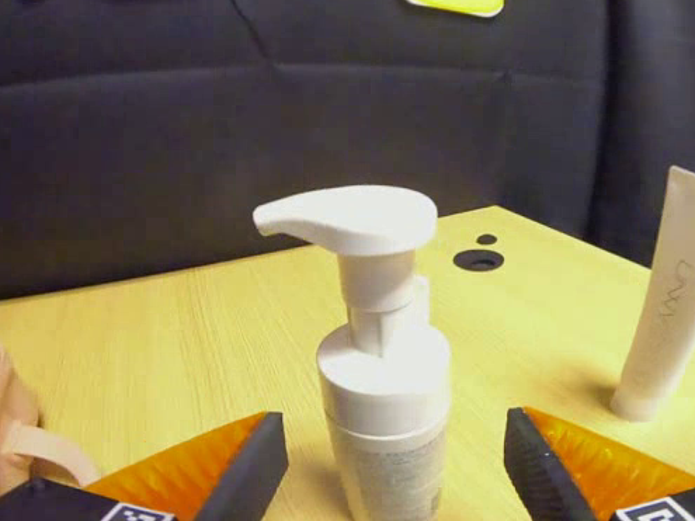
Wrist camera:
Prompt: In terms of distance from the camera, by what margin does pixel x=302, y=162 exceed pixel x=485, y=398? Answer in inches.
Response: Around 6.9 inches.

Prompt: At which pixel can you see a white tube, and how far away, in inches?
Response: x=677, y=298, 7.3 inches

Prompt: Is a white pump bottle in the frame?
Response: Yes.

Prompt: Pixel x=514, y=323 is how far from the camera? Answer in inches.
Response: Around 14.1 inches.

